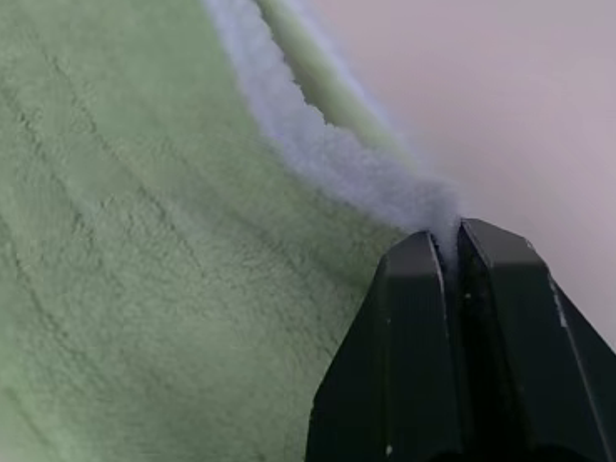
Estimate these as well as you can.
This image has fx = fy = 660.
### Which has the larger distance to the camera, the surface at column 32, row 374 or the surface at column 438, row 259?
From the camera's viewpoint, the farther of the surface at column 32, row 374 and the surface at column 438, row 259 is the surface at column 32, row 374.

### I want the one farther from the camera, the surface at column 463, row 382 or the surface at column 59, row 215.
Between the surface at column 463, row 382 and the surface at column 59, row 215, the object deeper in the scene is the surface at column 59, row 215.

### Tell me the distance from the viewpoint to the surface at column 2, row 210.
Looking through the camera, the surface at column 2, row 210 is about 11.6 centimeters away.

